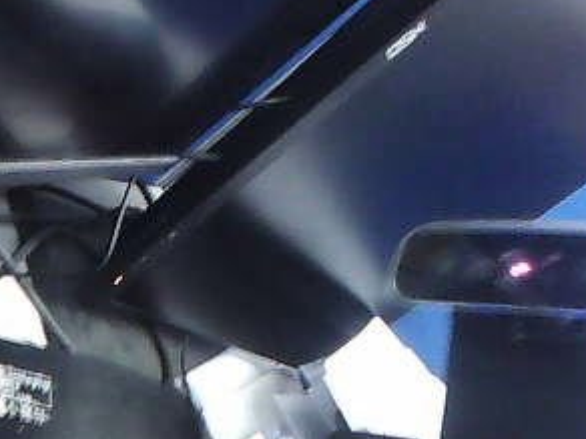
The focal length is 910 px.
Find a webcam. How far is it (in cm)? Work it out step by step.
Location: (544, 267)
Edge pixels: (541, 314), (544, 222)
Size in the image = sqrt((544 - 541)^2 + (314 - 222)^2) = 92 px
Real size: about 2.5 cm
Depth = focal length * real size / size in the image = 910 * 2.5 / 92 = 24.7 cm
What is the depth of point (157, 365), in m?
0.67
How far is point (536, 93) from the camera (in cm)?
64.4
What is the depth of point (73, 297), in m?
0.64
